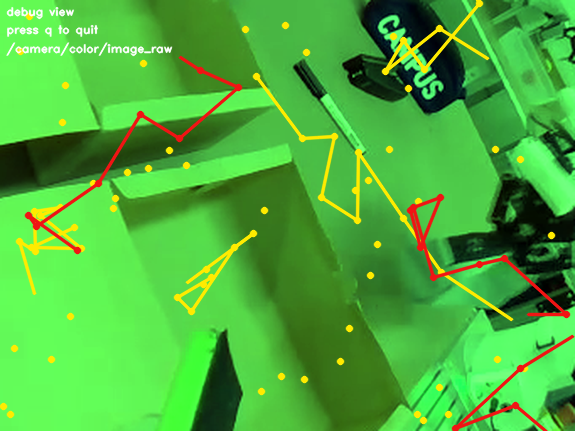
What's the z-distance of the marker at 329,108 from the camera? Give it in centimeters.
About 71.9 cm from the camera.
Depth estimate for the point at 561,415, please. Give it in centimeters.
The camera is 105.5 cm from the point at 561,415.
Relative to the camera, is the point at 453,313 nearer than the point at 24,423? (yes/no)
No.
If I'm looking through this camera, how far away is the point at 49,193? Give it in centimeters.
That's 30.1 cm.
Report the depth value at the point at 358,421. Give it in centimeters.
About 50.2 cm.
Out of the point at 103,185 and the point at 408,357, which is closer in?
The point at 103,185 is closer to the camera.
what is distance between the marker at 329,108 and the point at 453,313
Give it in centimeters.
~31.2 cm
